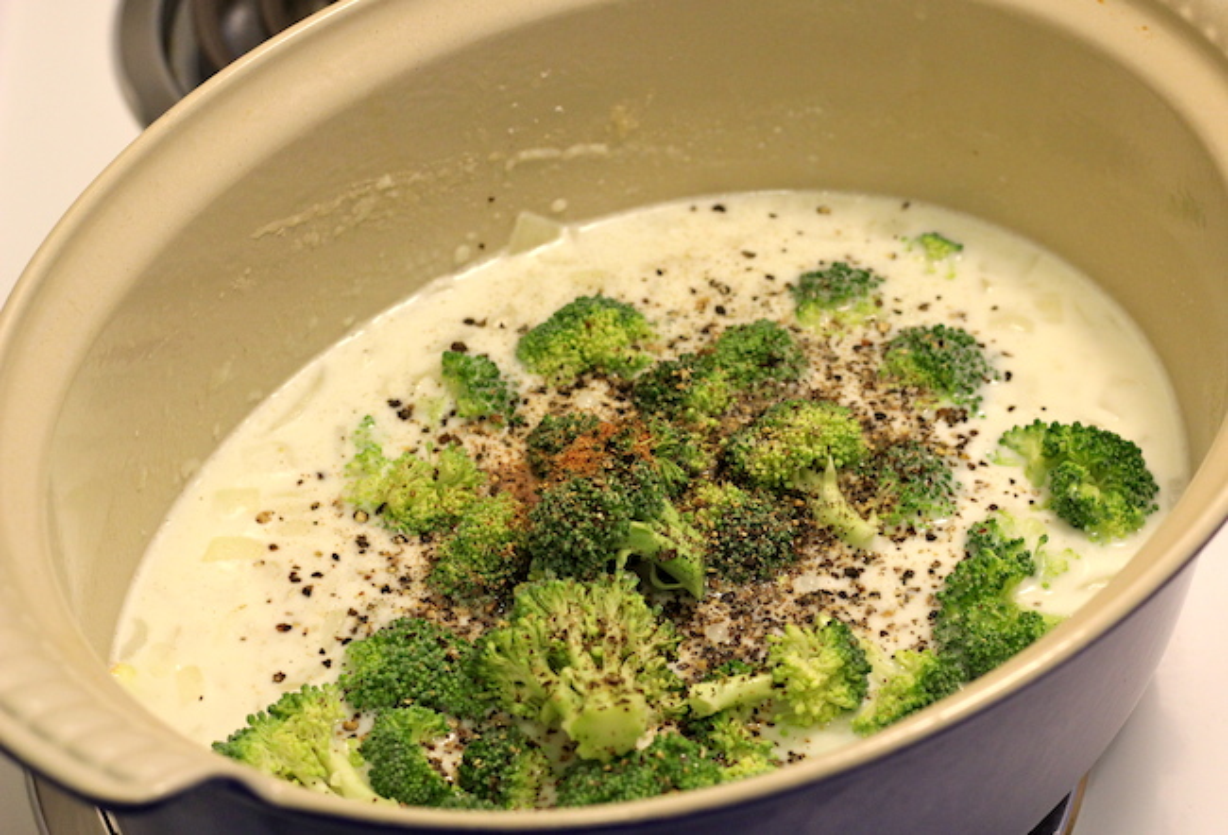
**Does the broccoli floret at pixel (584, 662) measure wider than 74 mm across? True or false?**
false

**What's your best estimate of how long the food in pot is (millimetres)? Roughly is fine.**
246 mm

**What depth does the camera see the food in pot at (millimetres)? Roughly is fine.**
492 mm

